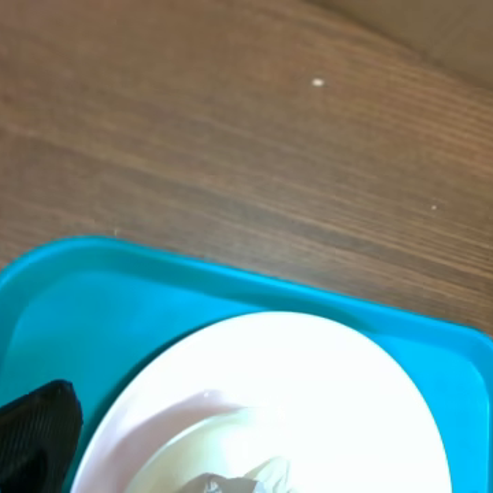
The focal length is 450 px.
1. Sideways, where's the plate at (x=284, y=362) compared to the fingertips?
Left 0.4 cm
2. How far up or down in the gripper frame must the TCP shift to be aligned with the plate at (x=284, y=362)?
Down 8.0 cm
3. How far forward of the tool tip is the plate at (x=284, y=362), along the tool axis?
~10.7 cm
